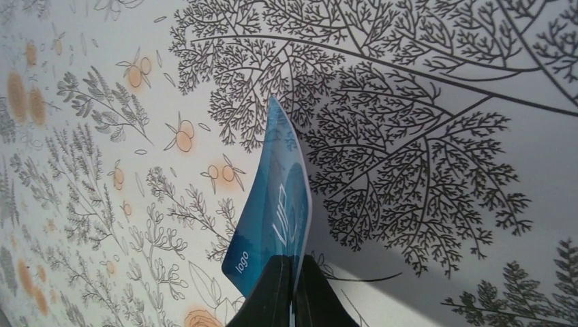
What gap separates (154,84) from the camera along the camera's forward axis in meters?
0.140

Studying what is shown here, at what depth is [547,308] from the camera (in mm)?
70

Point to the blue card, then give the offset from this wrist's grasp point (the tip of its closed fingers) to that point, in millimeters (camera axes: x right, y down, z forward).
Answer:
(276,204), offset (-7, -21, 4)

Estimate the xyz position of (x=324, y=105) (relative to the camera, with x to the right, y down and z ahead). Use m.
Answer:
(0.011, -0.019, 0.094)

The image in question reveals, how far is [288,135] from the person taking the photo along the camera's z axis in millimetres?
93

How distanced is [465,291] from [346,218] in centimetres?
3.8

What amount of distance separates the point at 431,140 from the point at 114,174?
6.80 inches

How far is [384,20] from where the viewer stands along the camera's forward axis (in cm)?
8.0

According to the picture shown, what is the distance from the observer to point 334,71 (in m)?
0.090

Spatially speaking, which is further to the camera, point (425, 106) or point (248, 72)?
point (248, 72)

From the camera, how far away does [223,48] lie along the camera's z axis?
113 mm

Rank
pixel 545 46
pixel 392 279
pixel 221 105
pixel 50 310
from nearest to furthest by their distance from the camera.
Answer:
pixel 545 46
pixel 392 279
pixel 221 105
pixel 50 310

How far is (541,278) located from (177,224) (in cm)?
14.1

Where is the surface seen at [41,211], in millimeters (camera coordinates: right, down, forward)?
(-217, 40, 253)

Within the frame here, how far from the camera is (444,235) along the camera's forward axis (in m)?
0.080

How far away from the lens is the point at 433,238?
0.082 metres

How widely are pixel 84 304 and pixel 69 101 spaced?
159mm

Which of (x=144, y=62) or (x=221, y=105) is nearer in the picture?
(x=221, y=105)
